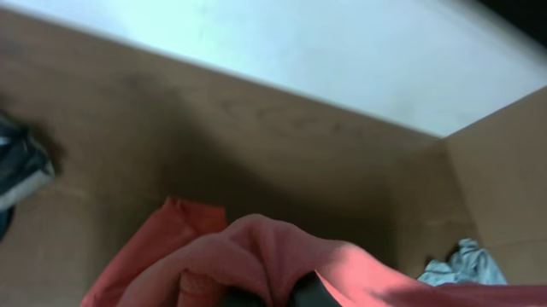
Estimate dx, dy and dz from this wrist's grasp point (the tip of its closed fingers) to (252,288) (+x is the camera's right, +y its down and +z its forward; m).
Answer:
(-0.004, -0.004, -0.035)

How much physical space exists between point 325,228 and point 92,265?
0.442 m

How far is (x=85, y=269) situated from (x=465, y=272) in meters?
0.872

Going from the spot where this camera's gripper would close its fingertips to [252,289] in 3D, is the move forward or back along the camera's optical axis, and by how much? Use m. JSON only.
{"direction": "back", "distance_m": 0.035}

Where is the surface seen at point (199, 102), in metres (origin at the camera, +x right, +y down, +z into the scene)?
(-0.168, -0.113, 0.612)

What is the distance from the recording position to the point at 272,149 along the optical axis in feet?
2.139

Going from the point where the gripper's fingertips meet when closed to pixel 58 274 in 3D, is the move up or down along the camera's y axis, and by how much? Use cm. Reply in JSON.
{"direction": "down", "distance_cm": 13.6}

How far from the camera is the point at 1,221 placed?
37.1 centimetres

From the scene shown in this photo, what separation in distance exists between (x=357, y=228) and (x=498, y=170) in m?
0.586

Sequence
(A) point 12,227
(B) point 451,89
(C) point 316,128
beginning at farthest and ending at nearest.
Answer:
(B) point 451,89, (C) point 316,128, (A) point 12,227

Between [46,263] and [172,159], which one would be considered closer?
[46,263]

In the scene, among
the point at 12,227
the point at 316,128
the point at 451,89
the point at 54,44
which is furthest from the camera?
the point at 451,89

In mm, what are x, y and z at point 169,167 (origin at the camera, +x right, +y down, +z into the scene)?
(-200, 26, 523)

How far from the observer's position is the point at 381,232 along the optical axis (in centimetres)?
70.4

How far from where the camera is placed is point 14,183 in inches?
13.80

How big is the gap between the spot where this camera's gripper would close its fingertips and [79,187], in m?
0.469

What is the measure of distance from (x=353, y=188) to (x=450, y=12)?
0.449 meters

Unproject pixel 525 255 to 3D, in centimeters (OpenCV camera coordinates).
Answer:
(72.7, 29.6, 80.1)

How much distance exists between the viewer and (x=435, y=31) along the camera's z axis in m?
0.624

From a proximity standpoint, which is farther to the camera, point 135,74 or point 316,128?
point 316,128

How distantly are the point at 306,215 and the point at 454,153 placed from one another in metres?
0.736

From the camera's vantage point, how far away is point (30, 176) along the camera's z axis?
0.361 metres

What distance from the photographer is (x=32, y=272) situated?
1.230 ft

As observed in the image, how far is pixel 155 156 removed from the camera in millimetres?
518

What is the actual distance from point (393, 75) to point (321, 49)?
233 mm

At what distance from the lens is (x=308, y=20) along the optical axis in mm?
580

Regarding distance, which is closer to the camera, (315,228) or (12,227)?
(12,227)
